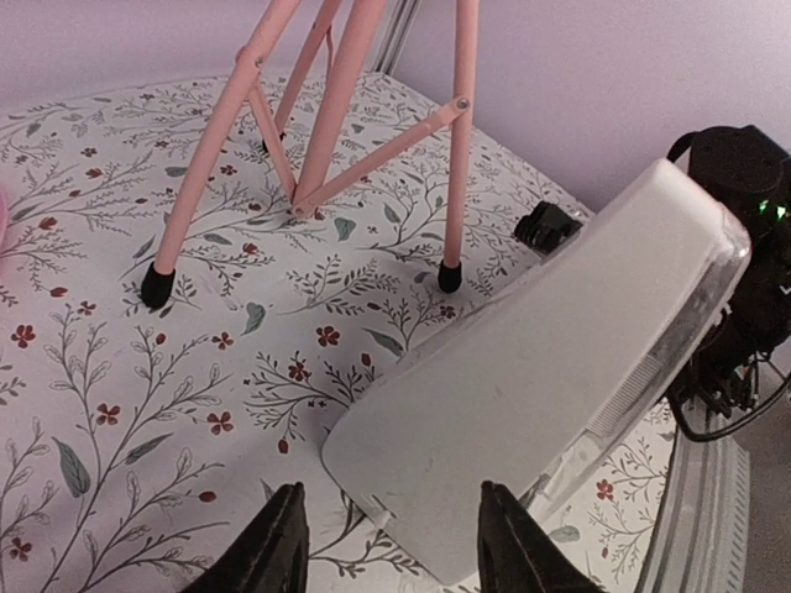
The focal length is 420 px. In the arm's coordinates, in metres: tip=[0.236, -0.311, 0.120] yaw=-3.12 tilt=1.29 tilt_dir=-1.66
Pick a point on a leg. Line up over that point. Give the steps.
Leg: pixel (454, 253)
Spot straight below the gripper: (305, 569)
Offset right in the image ≈ 0.080 m
Offset up in the image ≈ 0.223 m
Image right, in the arm's axes = (cos(yaw), sin(yaw)) = (cos(-3.12), sin(-3.12)) = (-1.000, -0.022)
Image up, in the arm's axes = (-sin(yaw), cos(yaw)) = (0.022, -1.000)
Move = offset right × image right + offset up × image up = 0.080 × (-1.000, -0.022) + 0.223 × (0.022, -1.000) = (-0.075, -0.225) m
Goal = tip + move = (0.236, -0.311) + (-0.075, -0.225) = (0.161, -0.536) m
Length of the move = √((-0.075)² + (-0.225)²) = 0.237 m
Lined up already (within 0.02 m)? 0.237 ≥ 0.02, so no
